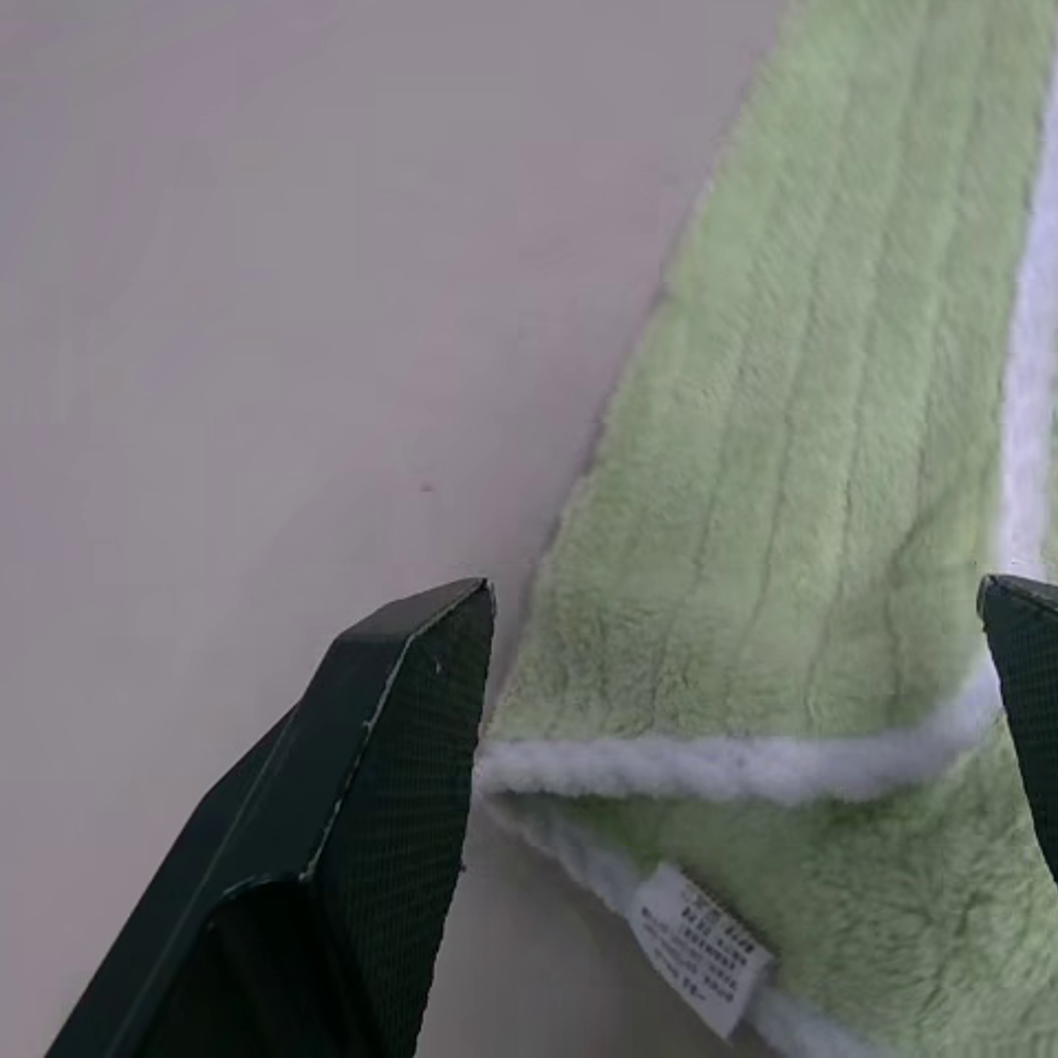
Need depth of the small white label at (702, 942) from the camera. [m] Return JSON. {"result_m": 0.117}
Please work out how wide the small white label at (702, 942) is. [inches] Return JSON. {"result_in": 0.5}
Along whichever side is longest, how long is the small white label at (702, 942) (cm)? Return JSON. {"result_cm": 2.0}
